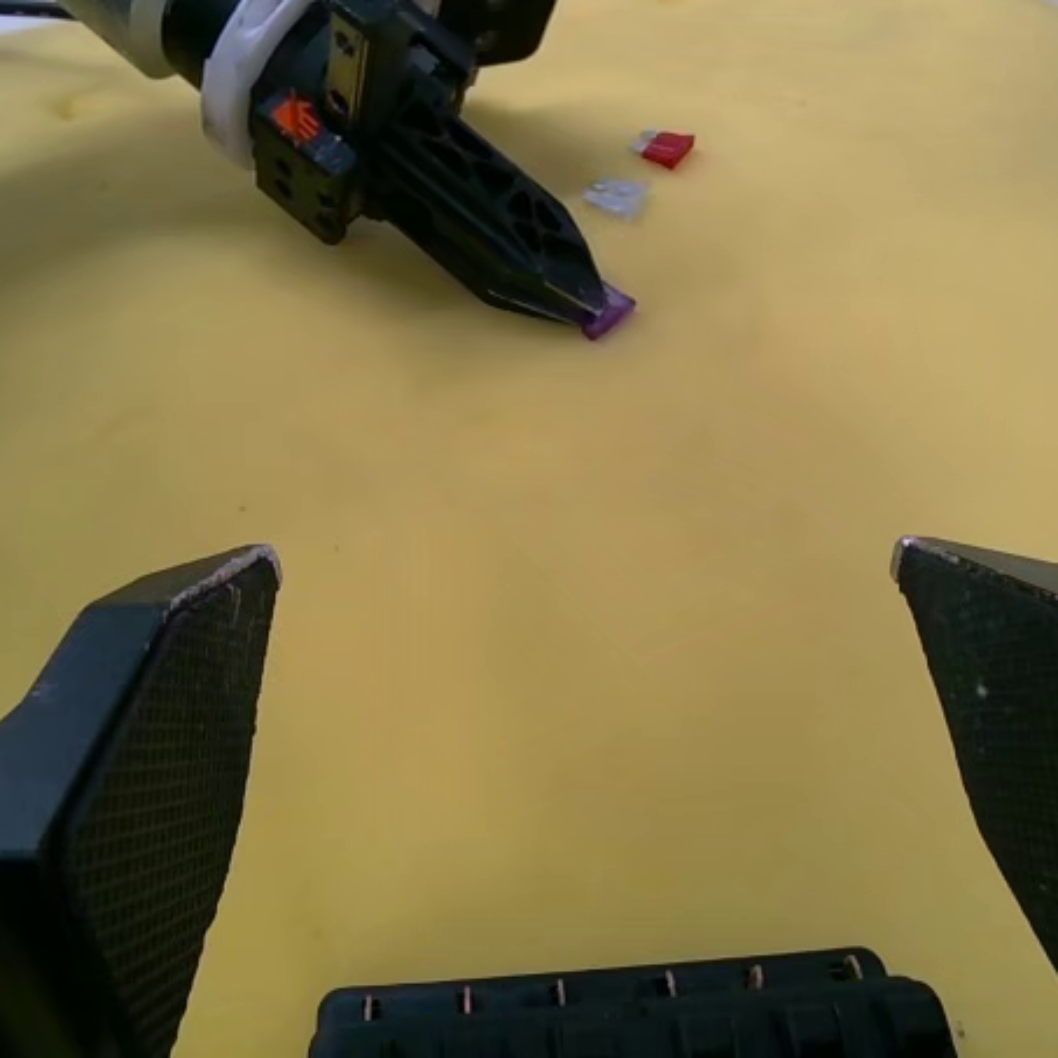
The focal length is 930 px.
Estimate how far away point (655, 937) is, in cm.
15.0
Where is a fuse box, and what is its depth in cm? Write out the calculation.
Pixel: (631, 1014)
Edges: (321, 1001), (940, 1001)
Size in pixels = 940 - 321 = 619 px
Actual size ≈ 8.8 cm
Depth = focal length · actual size / size in pixels = 930 · 8.8 / 619 = 13.2 cm
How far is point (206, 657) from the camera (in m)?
0.079
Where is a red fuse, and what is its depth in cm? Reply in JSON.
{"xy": [666, 148], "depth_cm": 31.6}
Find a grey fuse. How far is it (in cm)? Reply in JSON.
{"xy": [615, 199], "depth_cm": 29.7}
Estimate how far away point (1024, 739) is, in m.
0.080
